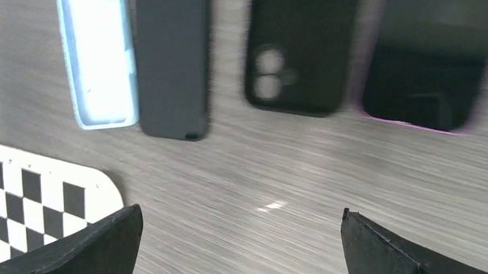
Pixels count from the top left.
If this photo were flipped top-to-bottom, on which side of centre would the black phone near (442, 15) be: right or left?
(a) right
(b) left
a
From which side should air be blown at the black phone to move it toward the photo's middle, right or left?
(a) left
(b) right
b
